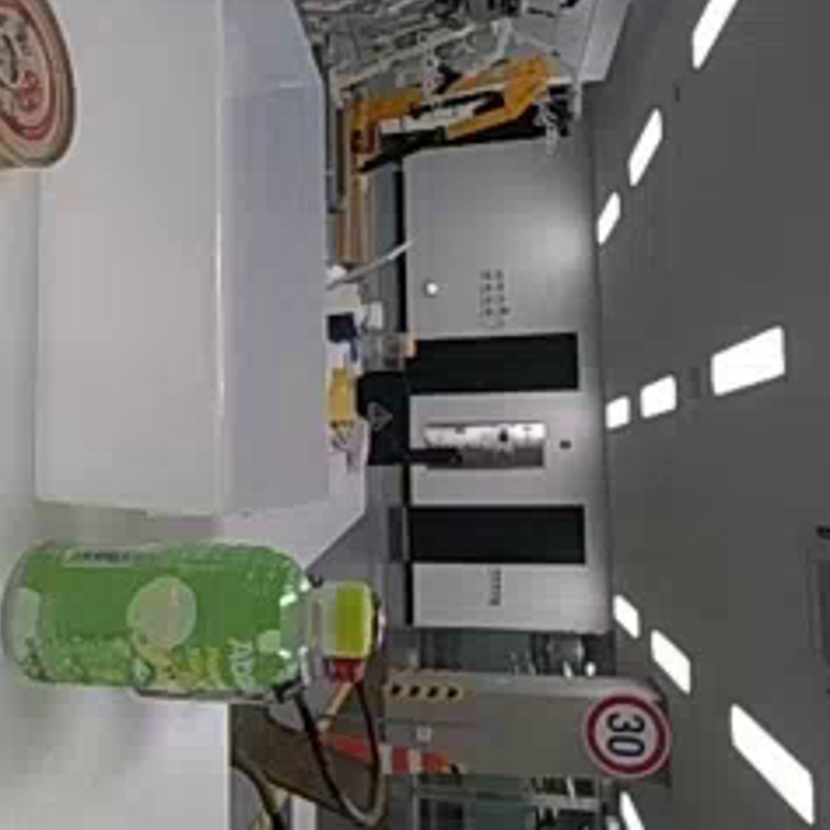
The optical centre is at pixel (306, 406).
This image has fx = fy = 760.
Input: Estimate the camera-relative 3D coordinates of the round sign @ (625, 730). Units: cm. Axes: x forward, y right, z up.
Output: (428.6, 180.8, -184.0)
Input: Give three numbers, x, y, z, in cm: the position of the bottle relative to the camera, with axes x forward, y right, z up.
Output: (30.7, -4.8, -8.7)
